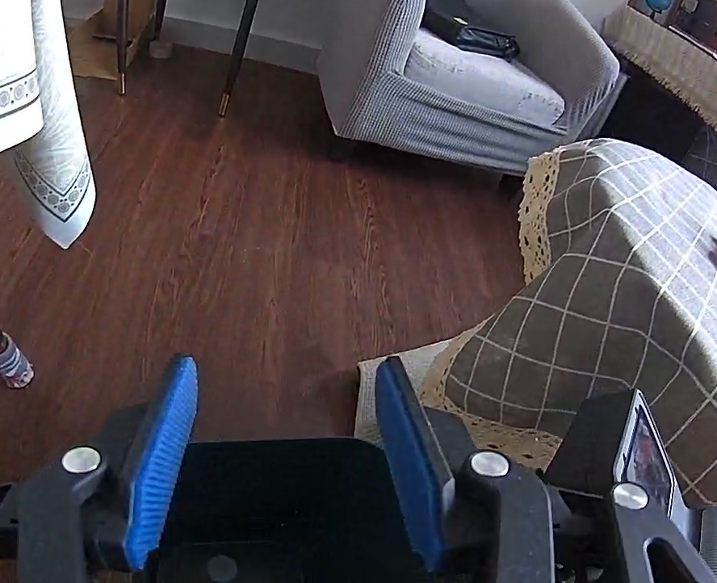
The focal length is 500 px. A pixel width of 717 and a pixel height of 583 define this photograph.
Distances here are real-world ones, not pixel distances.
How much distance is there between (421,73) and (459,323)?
0.549 metres

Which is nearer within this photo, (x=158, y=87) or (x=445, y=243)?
(x=445, y=243)

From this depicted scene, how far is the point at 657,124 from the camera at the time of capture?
153.7cm

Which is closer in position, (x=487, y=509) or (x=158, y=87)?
(x=487, y=509)

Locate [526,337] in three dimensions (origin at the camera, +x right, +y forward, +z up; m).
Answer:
(0.122, 0.346, -0.034)

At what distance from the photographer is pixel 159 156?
3.399ft

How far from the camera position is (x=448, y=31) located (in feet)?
3.826

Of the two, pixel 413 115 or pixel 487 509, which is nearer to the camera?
pixel 487 509

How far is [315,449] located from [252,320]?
0.448 metres

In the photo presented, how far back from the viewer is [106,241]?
32.20 inches

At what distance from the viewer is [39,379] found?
23.59 inches

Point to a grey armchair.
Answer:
(459, 46)

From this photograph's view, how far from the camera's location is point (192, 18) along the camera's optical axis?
145.6cm

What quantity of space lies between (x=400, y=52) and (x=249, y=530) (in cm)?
94.0

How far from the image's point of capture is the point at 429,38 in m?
1.128

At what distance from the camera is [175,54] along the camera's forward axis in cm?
144.1

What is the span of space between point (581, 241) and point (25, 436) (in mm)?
676

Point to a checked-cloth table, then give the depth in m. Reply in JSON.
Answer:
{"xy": [653, 288], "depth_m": 0.270}

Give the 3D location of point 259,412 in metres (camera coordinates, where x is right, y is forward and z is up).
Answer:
(-0.141, 0.708, -0.179)
